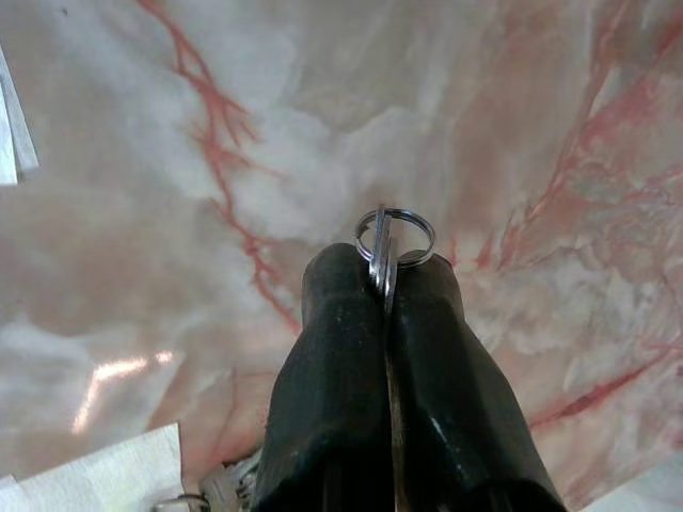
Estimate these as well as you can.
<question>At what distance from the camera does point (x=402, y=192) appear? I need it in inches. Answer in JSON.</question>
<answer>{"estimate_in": 8.0}</answer>
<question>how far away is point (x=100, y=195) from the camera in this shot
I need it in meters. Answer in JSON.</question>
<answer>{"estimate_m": 0.156}</answer>
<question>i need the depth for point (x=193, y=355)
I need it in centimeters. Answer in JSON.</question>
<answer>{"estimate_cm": 18.9}</answer>
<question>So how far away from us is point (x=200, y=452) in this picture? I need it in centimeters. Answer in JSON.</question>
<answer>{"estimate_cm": 20.5}</answer>
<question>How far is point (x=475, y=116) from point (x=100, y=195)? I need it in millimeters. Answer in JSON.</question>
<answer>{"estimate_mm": 168}</answer>
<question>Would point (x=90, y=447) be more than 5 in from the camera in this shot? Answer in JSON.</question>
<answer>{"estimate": true}</answer>
